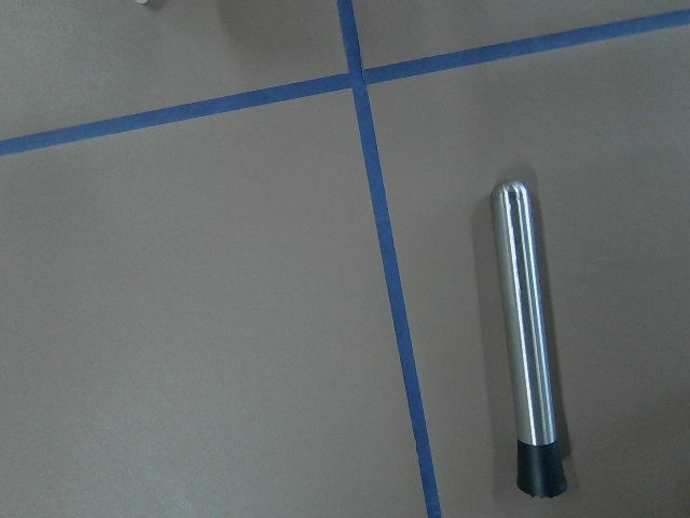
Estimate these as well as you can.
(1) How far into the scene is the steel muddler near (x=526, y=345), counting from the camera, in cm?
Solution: Roughly 32.9 cm from the viewpoint.
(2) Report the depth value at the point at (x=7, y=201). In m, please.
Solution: About 0.339 m.
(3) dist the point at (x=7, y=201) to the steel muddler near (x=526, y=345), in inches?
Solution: That's roughly 14.2 in.
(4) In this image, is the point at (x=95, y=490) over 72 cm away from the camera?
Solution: no
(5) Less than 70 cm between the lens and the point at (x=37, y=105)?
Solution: yes
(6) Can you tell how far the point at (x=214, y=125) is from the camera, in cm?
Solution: It's roughly 33.3 cm from the lens.
